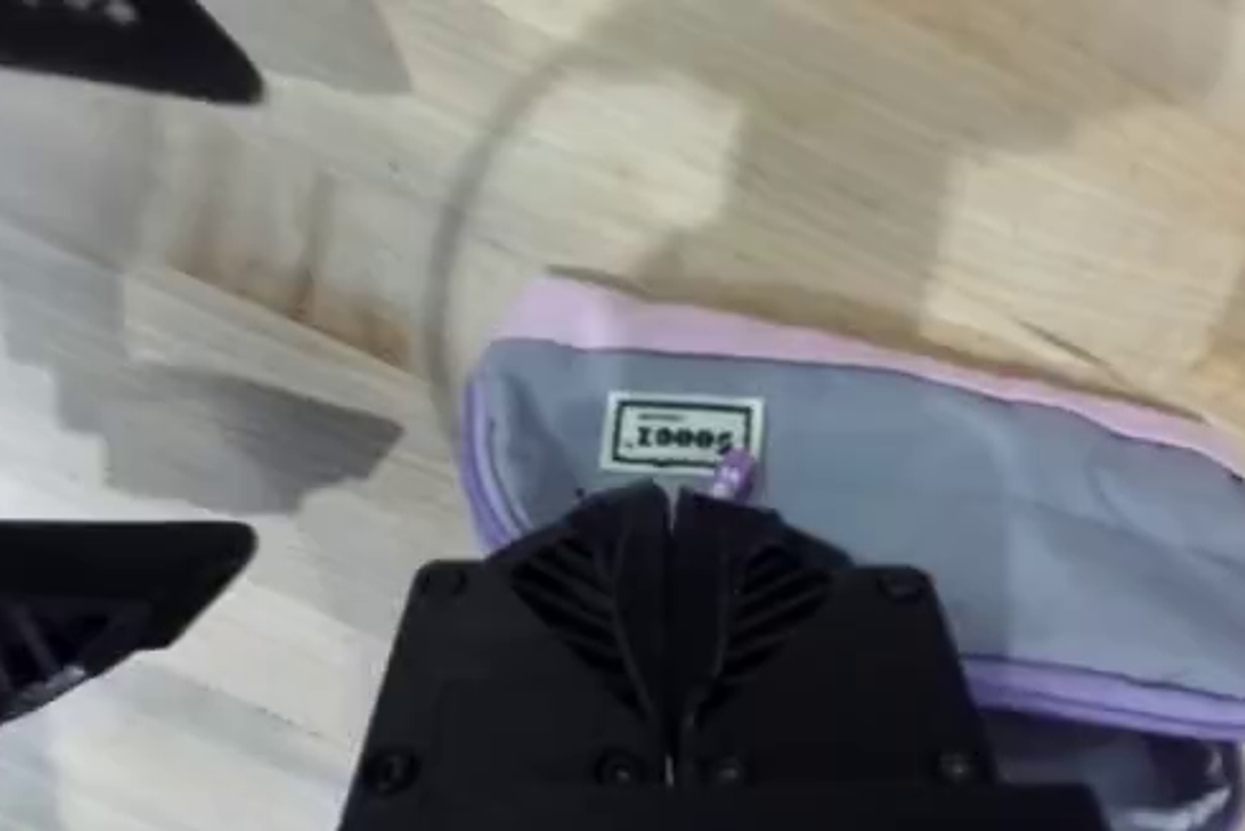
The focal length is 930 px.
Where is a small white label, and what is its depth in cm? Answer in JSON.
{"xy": [672, 433], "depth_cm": 23.1}
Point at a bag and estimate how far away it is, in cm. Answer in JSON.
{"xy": [1157, 623], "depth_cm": 21.1}
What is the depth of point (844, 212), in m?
0.260
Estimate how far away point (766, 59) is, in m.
0.249
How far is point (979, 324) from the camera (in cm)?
26.6
